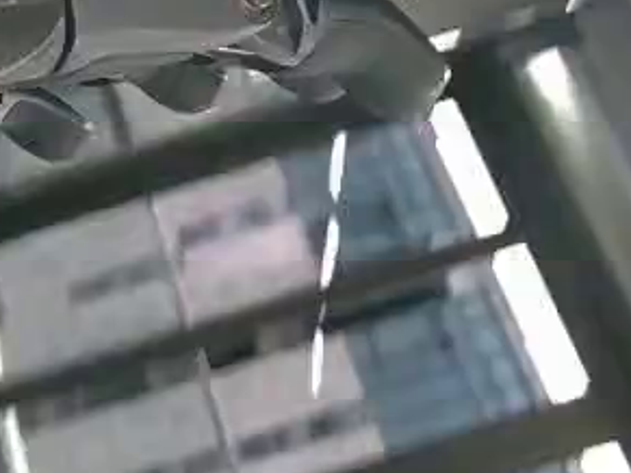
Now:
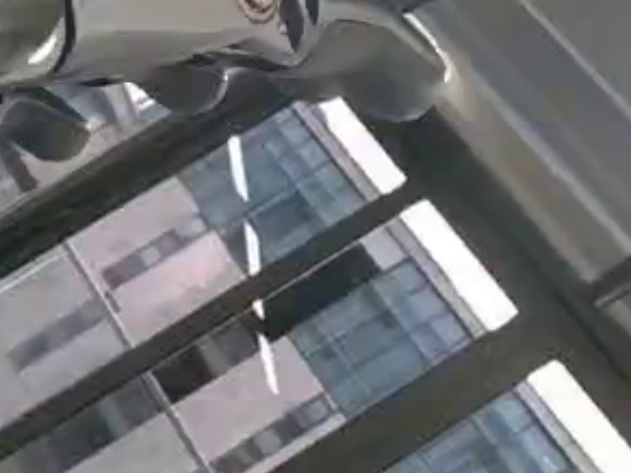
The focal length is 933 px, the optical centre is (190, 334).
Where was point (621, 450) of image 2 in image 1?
out of view
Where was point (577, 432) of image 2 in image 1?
out of view
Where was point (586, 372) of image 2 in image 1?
out of view
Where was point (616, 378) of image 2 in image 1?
out of view
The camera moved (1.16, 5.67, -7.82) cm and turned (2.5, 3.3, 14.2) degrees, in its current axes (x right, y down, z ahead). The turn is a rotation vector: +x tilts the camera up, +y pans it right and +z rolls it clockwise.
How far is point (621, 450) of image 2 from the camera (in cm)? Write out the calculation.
Match in image 1: out of view, so can't triangulate
Depth by eye ≈ 263.1 cm
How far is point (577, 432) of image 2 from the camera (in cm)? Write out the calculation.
Match in image 1: out of view, so can't triangulate
Depth by eye ≈ 266.0 cm
